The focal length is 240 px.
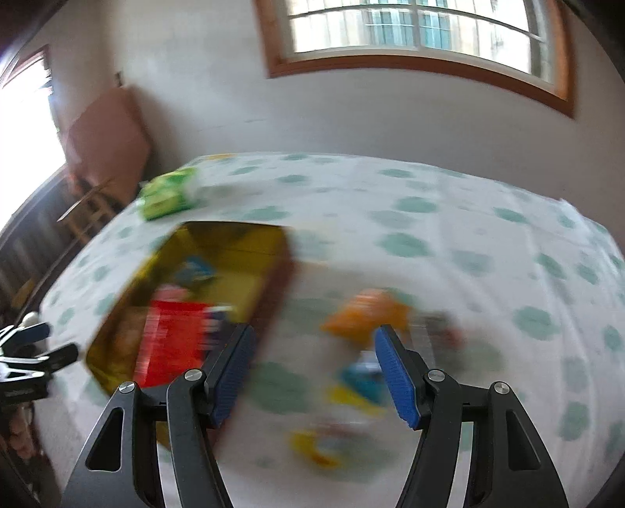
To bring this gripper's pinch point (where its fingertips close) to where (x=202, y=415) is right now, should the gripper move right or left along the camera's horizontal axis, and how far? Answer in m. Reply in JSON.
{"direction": "left", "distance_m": 0.034}

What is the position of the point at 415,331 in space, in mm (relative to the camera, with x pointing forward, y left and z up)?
(184, -86, -56)

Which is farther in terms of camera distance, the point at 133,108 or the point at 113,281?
the point at 133,108

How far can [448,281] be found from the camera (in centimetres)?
23.4

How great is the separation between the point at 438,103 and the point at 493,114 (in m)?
0.257

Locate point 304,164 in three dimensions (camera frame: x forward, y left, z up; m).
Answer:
(0.500, 0.020, 0.222)

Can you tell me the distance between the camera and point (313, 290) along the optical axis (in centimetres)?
25.2

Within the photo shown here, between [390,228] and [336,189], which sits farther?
[336,189]

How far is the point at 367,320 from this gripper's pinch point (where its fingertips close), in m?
0.069

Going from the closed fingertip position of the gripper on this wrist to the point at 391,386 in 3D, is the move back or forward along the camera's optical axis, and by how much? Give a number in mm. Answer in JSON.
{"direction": "back", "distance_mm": 46}

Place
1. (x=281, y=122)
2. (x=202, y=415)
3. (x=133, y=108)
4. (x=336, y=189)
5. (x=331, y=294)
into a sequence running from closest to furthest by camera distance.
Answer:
(x=202, y=415)
(x=331, y=294)
(x=336, y=189)
(x=281, y=122)
(x=133, y=108)

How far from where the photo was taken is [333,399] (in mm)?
171

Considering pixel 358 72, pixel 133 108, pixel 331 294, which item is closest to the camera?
pixel 331 294

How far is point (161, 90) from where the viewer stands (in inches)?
49.57

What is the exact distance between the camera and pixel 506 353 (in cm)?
16.3

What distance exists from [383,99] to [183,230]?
40.39 inches

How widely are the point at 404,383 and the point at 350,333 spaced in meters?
0.112

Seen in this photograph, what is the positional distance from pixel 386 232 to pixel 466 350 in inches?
7.08

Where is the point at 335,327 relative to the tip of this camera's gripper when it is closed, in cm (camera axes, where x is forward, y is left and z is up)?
(5.6, -1.6, -1.3)

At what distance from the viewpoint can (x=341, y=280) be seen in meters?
0.257

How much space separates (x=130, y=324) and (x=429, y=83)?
1.201 metres

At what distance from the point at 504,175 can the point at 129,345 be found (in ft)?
4.420

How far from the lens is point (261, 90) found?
3.463ft

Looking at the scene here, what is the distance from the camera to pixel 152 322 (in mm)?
189

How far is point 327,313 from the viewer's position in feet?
0.754

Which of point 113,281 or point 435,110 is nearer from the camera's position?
point 113,281

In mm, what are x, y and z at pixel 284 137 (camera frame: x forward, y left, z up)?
(1221, 159, 716)
